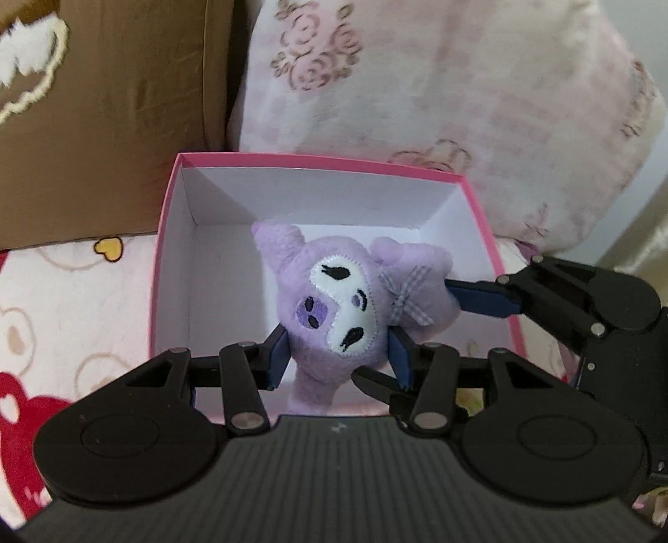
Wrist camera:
I'm trying to tell which is farther from the camera, pixel (210, 305) or pixel (262, 44). Answer: Pixel (210, 305)
distance from pixel (238, 60) to pixel (231, 163)? No need to be exact. Answer: 95 millimeters
How far does the camera sit from the brown pillow located at (104, 125)? No need to be exact. If something is missing from the image, reply "can't see it". Answer: 168 millimeters
Point to an open pink box, then give the depth in millimetres. If something is missing from the image, reply "can't see it". Answer: (166, 234), 199 millimeters
If you stretched a string from pixel (266, 523) straight to the purple plush toy located at (338, 309), how long would it be? No need to be exact. If something is missing from the image, reply "can't see it". Answer: 103 millimeters
